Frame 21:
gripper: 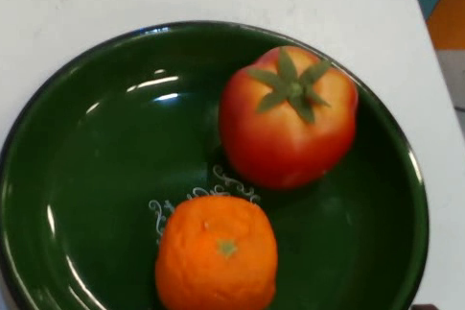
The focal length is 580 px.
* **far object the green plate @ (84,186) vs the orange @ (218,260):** green plate
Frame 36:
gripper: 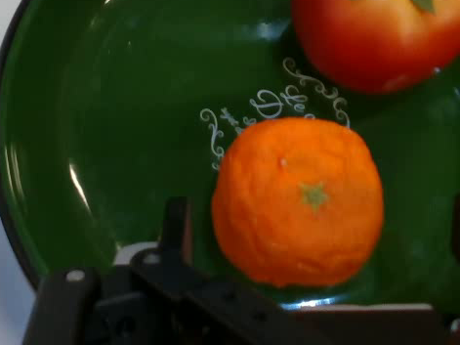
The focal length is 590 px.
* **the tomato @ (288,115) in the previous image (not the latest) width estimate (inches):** 2.7
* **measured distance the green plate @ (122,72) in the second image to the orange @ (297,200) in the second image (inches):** 4.2
